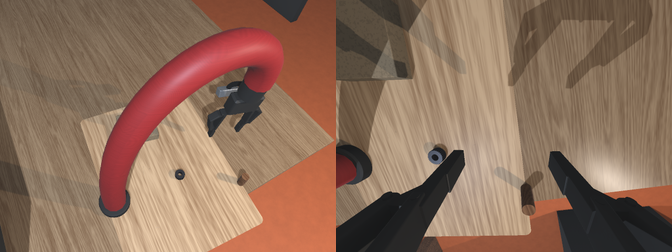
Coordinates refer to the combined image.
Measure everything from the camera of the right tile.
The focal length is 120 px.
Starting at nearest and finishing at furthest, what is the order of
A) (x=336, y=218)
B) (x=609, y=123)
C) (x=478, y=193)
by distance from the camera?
(x=609, y=123) → (x=478, y=193) → (x=336, y=218)

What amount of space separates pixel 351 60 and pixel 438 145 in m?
0.186

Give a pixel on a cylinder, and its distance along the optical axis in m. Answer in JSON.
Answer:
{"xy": [527, 200], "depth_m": 0.211}

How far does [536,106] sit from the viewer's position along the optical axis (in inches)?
8.27

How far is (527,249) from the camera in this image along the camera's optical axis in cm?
135.6

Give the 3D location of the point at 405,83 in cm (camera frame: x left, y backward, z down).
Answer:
(18.1, -21.9, -7.8)

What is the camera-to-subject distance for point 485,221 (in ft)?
0.936

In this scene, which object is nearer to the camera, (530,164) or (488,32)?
(488,32)

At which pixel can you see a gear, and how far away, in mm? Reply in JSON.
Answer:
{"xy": [434, 157], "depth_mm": 245}

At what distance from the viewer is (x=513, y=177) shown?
0.249m

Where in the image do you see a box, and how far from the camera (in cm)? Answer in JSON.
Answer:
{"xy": [370, 41], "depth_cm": 17.8}

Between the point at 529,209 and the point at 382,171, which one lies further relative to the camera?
the point at 382,171

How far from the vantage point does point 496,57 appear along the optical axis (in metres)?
0.196

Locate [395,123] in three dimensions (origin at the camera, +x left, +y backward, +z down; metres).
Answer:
(0.218, -0.241, -0.006)

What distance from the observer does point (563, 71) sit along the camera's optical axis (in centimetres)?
19.3

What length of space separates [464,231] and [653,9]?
54.0 centimetres

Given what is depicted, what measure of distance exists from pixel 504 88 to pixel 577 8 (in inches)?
6.03

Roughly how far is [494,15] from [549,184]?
0.315 metres

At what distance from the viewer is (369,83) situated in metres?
0.225

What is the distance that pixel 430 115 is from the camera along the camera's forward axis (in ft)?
0.756
